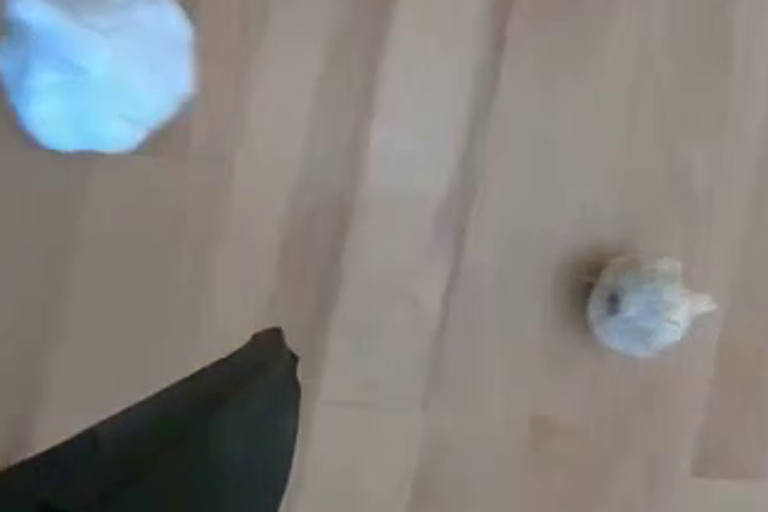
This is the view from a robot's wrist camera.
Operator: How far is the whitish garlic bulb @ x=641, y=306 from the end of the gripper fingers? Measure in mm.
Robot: That's about 205 millimeters.
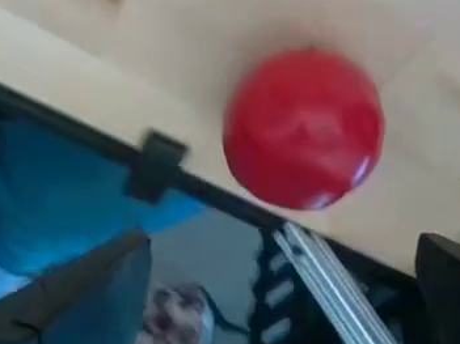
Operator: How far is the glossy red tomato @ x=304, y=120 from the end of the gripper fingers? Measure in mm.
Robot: That's about 62 millimeters.
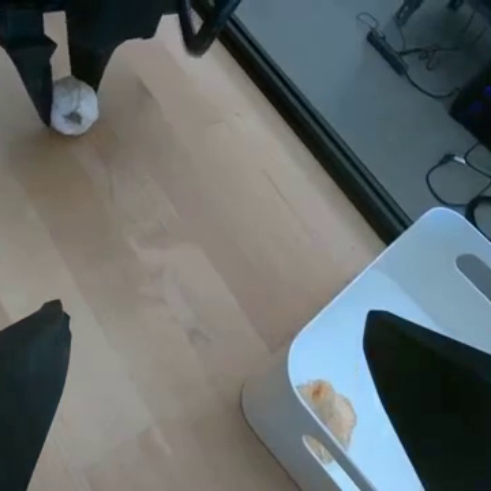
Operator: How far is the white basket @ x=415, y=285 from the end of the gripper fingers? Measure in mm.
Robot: That's about 293 millimeters.
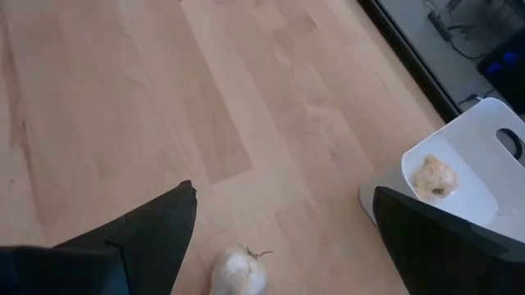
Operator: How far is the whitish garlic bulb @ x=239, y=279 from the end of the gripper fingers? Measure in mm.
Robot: That's about 127 millimeters.
